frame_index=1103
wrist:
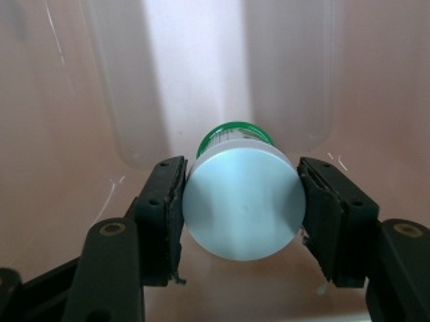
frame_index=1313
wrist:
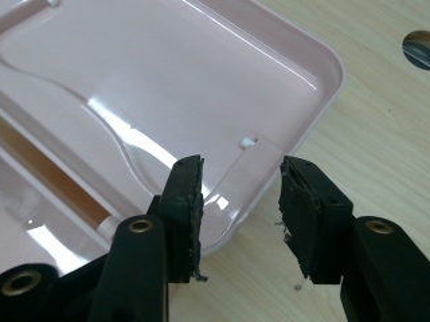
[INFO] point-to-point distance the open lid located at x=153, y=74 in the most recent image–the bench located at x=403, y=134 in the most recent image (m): 0.235
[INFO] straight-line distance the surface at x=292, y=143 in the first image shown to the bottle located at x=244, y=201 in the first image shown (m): 0.128
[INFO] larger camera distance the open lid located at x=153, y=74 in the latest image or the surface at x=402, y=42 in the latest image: surface at x=402, y=42 in the latest image
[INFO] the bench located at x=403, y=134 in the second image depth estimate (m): 0.273
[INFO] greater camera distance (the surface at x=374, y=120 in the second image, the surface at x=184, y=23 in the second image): surface at x=374, y=120 in the second image
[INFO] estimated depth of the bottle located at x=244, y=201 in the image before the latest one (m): 0.078
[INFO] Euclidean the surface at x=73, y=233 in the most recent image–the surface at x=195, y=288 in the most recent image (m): 0.111
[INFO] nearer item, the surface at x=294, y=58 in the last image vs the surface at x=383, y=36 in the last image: surface at x=294, y=58 in the last image
